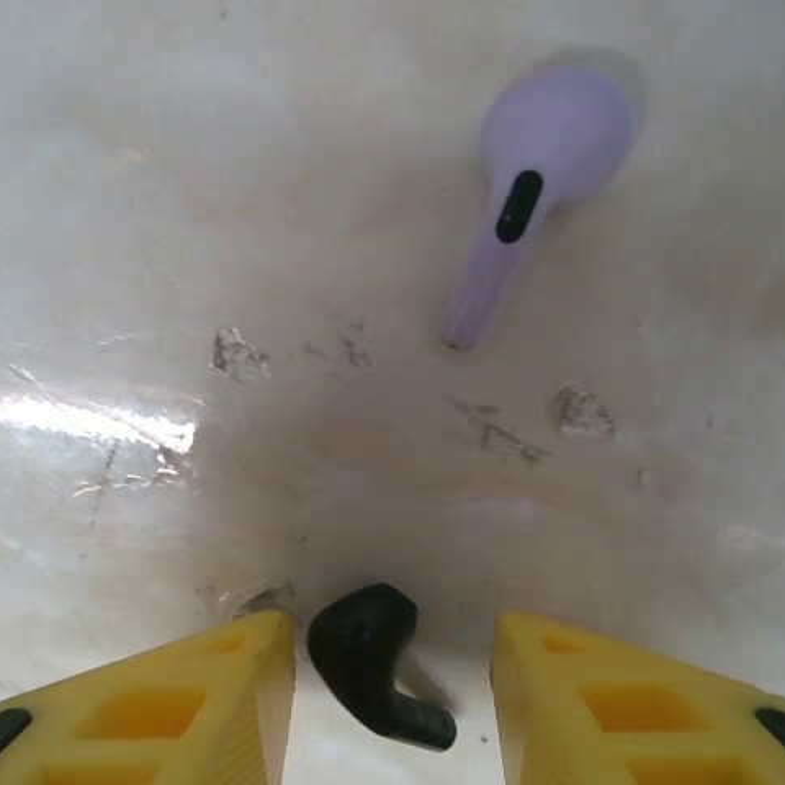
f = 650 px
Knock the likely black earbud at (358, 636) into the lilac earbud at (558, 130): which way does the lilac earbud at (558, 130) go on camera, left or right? right
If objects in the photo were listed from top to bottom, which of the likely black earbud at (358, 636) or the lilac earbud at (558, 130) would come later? the likely black earbud
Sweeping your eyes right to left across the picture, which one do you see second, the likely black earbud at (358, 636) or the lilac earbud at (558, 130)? the likely black earbud
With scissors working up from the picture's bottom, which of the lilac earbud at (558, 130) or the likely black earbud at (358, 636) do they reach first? the likely black earbud
